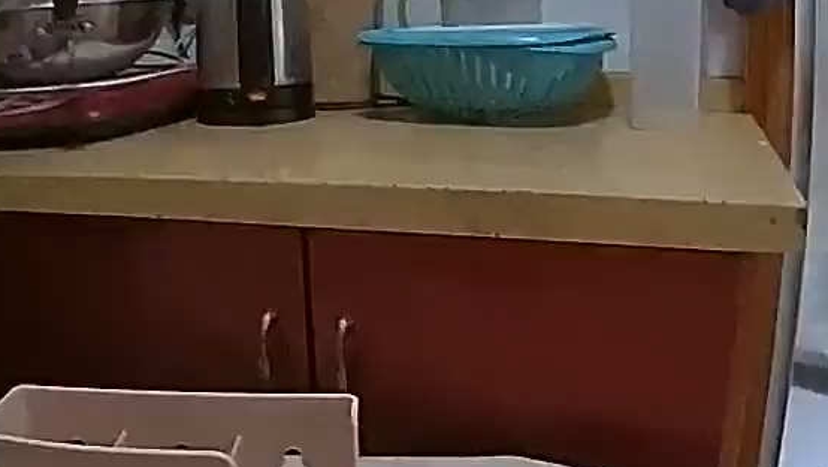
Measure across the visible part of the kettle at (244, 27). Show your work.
Real size: about 13.8 cm
Edge pixels: (198, 27), (310, 27)
Size in the image = 310 - 198 = 112 px
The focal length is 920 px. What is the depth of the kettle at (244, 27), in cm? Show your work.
Depth = focal length * real size / size in the image = 920 * 13.8 / 112 = 113.4 cm
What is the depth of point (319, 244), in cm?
77.7
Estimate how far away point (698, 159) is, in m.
0.833
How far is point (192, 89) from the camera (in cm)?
114.1
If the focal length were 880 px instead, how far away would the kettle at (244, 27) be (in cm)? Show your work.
Depth = focal length * real size / size in the image = 880 * 13.8 / 112 = 108.4 cm
